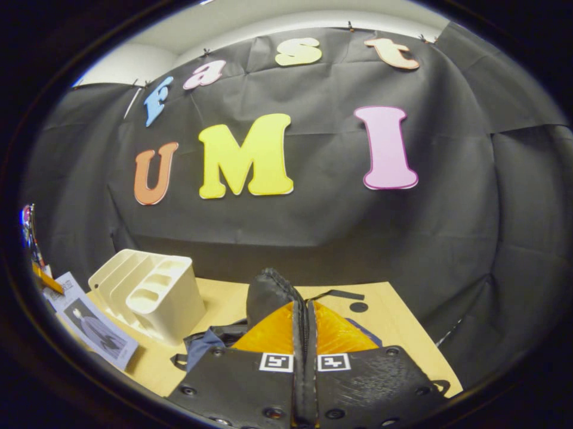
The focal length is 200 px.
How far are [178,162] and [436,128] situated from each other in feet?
3.02

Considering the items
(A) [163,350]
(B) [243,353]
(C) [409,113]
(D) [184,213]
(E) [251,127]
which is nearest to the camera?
(B) [243,353]

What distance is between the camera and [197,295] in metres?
0.45

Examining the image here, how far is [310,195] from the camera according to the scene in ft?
1.80

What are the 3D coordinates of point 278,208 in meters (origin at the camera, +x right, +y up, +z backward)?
(-0.024, 0.020, -0.583)

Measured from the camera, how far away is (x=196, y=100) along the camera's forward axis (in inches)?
25.63

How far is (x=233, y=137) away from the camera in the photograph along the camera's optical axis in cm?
61.4

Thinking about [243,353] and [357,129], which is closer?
[243,353]

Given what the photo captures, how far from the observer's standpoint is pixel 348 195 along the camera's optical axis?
20.38 inches

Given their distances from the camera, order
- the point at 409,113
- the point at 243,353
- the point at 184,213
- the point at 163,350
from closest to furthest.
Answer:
the point at 243,353
the point at 163,350
the point at 409,113
the point at 184,213

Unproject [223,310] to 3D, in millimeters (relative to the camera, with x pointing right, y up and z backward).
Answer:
(-193, -315, -497)

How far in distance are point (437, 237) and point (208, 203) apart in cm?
77.2

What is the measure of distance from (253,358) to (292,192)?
1.729ft

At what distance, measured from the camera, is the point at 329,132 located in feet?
1.72

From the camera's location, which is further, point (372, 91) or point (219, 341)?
point (372, 91)

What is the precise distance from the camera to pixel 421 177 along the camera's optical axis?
460 millimetres

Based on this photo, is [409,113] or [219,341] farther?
[409,113]

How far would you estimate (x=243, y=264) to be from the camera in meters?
0.64

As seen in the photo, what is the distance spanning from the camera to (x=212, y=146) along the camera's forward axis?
637mm

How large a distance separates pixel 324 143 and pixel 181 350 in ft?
2.36

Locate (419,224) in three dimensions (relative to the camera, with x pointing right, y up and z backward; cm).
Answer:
(39.4, -2.3, -49.0)

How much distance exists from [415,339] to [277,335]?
43.7 centimetres

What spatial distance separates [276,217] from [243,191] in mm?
144
